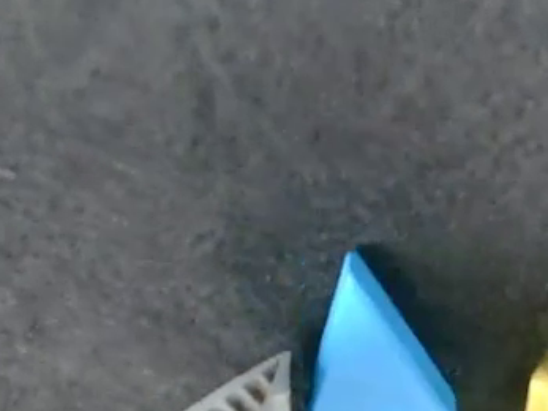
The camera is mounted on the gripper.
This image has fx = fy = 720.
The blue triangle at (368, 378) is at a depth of 113 mm.
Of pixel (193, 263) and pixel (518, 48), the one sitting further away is pixel (193, 263).
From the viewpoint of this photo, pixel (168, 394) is 132 mm away.
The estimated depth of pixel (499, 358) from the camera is 117 mm.
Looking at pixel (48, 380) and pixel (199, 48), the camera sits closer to pixel (199, 48).
